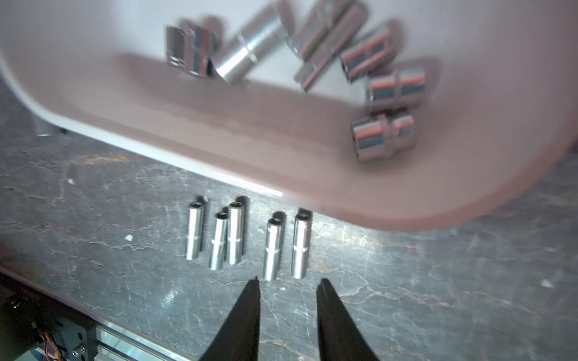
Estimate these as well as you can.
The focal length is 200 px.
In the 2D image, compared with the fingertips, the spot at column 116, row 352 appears lower.
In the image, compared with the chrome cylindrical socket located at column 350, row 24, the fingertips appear lower.
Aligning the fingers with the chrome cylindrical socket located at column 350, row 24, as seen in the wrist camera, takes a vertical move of 11 cm up.
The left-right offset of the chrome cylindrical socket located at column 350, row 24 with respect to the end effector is 4 cm to the right.
